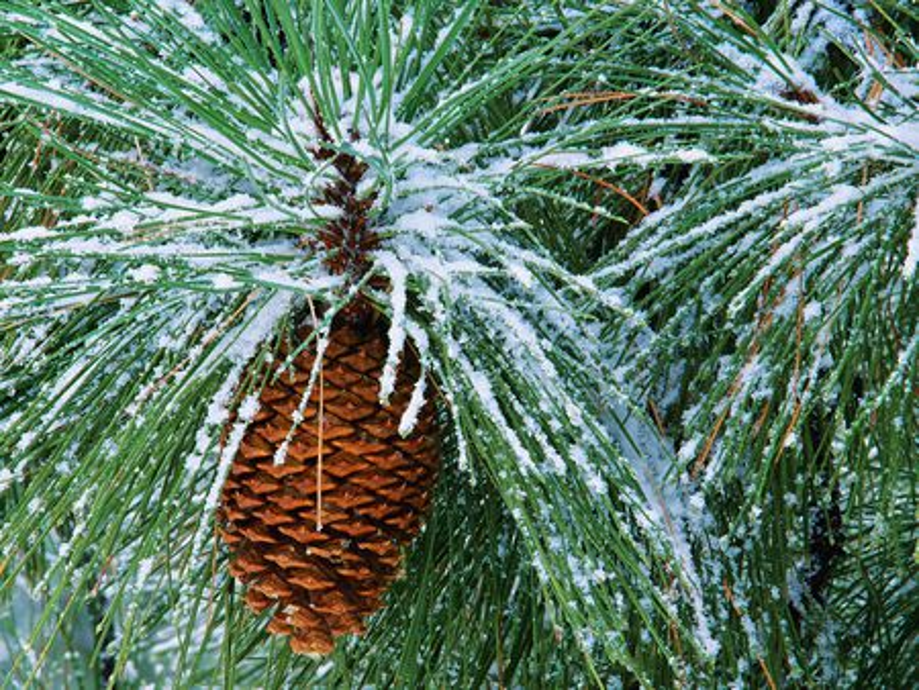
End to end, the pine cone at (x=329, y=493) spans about 12 cm.
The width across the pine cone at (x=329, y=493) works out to 7 cm.
